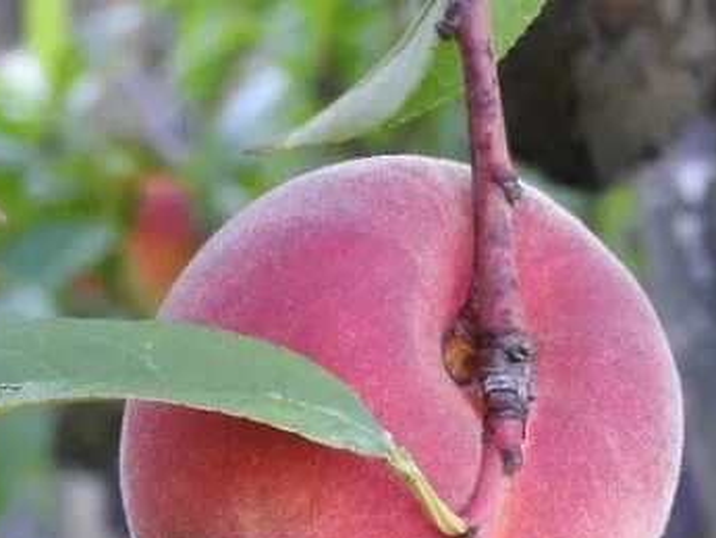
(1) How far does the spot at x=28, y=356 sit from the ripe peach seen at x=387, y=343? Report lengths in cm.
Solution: approx. 5.0cm
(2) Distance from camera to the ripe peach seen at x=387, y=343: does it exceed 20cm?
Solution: yep
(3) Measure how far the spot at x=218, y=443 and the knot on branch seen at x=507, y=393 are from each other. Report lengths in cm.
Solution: approx. 3.7cm
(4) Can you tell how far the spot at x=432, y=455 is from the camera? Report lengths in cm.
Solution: approx. 36.8cm
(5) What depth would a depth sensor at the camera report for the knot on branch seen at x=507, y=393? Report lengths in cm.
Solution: approx. 36.6cm
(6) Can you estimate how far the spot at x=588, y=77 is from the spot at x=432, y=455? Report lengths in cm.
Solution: approx. 15.8cm
